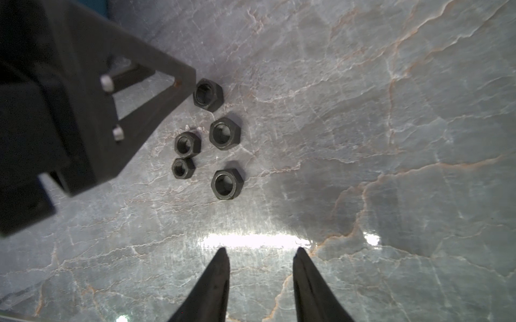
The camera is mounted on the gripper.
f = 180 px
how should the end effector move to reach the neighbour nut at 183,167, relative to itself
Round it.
7 centimeters left, then 0 centimeters up, then 9 centimeters forward.
